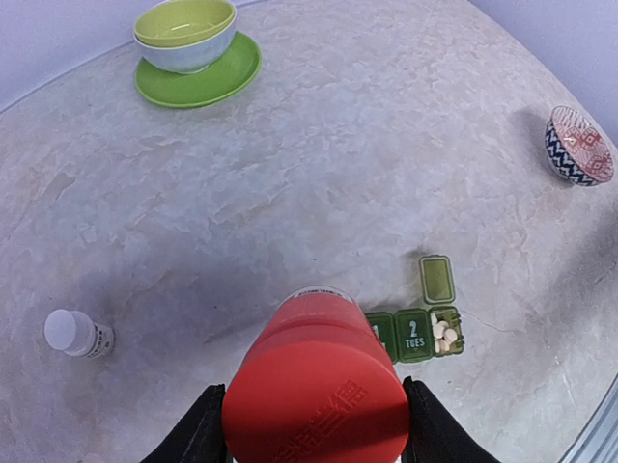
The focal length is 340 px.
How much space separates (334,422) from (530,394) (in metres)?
0.284

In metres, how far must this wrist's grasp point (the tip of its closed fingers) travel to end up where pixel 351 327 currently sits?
0.025

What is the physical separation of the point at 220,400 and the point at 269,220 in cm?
21.6

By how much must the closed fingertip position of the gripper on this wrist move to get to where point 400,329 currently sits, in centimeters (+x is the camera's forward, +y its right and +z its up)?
(14.7, 6.6, -2.2)

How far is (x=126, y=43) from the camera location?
399 millimetres

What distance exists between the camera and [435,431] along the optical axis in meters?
0.065

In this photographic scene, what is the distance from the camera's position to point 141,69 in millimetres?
334

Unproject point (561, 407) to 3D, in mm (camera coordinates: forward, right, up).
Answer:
(244, 251, -176)

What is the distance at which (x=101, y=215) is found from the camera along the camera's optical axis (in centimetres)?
27.8

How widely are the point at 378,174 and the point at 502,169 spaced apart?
163mm

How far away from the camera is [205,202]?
0.295 metres

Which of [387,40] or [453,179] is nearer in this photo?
[453,179]

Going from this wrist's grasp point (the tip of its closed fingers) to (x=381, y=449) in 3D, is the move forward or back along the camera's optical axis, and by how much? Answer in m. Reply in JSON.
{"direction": "back", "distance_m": 0.017}

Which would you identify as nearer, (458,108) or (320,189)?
(320,189)

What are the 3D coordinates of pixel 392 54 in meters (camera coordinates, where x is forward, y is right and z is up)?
(0.414, 0.112, 0.243)

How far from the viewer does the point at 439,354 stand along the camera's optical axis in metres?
0.241

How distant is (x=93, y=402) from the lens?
212mm

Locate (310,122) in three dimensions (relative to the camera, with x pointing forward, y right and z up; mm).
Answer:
(344, 0, 114)

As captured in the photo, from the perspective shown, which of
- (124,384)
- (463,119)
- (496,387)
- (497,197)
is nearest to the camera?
(124,384)

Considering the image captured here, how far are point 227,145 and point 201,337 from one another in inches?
7.20

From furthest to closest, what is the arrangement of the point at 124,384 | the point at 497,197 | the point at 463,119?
the point at 463,119 → the point at 497,197 → the point at 124,384

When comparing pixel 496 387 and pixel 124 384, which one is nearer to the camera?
pixel 124 384

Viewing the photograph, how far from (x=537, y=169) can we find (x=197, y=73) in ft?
1.420

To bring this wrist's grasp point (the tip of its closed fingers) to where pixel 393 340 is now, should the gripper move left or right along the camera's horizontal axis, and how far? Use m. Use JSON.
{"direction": "right", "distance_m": 0.060}

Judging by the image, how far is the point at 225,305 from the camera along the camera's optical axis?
0.260m

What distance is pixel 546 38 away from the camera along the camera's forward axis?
50.7cm

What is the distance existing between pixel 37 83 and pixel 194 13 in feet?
0.860
